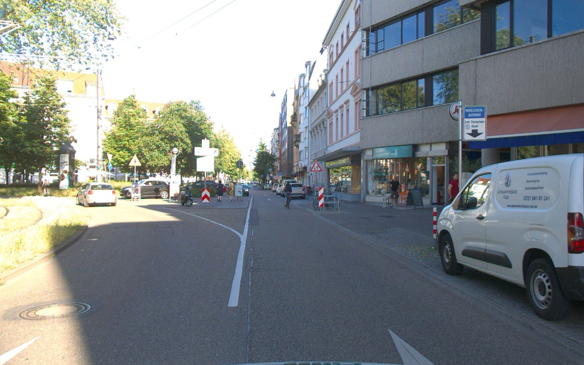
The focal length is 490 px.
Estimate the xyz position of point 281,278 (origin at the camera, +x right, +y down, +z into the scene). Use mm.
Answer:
(-247, 1475, 7709)

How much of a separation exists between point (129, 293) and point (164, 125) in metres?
46.0

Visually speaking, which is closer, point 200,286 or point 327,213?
point 200,286

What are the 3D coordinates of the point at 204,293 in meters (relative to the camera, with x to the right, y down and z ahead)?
(-1.27, 1.49, 6.73)

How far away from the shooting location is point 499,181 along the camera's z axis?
6843mm

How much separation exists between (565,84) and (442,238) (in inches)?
337

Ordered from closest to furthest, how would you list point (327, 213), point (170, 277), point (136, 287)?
point (136, 287) → point (170, 277) → point (327, 213)

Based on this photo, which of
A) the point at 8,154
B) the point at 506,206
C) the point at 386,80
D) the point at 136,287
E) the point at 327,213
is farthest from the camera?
the point at 8,154

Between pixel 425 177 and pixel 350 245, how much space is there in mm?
18491

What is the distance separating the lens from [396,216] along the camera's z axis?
67.2 ft

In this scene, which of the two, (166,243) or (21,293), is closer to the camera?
(21,293)

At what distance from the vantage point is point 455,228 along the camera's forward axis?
8098mm

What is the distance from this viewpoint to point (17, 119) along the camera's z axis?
59.0 meters

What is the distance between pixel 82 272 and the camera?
27.3 feet

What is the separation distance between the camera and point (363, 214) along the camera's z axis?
22764mm

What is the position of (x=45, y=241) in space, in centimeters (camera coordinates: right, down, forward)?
(-566, 132, 1106)

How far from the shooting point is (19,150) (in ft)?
166

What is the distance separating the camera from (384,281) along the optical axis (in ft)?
25.0

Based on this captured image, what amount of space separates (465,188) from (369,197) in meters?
25.7

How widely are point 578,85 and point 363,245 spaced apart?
794 cm

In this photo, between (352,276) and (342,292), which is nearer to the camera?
(342,292)

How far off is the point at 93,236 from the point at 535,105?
45.4 feet

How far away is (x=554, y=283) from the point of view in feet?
18.2
